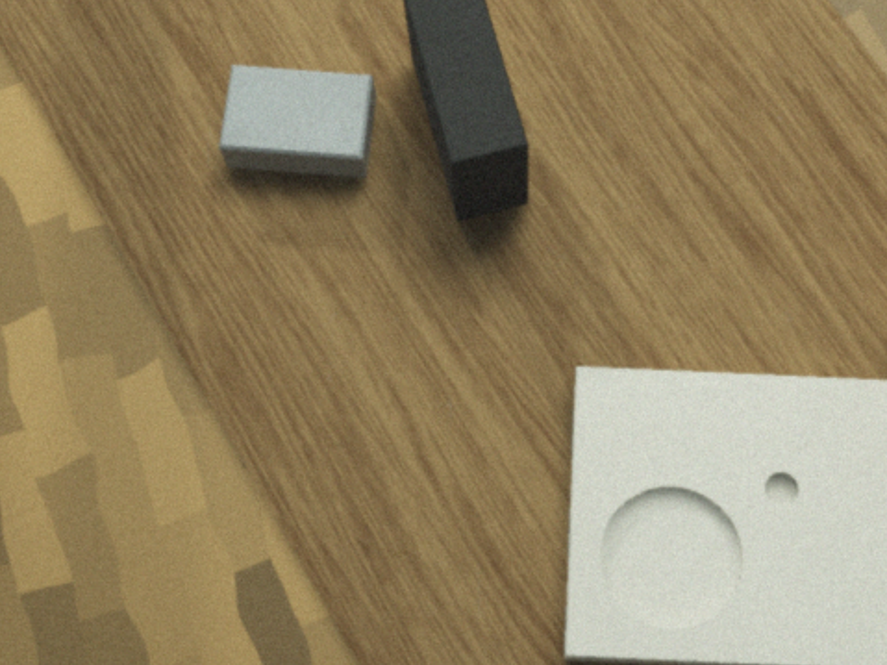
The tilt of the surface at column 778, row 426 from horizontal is 0°.
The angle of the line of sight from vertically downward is 19°.
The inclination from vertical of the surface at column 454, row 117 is 90°.
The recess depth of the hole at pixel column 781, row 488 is 0.2 in.
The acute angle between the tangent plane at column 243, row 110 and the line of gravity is 90°.
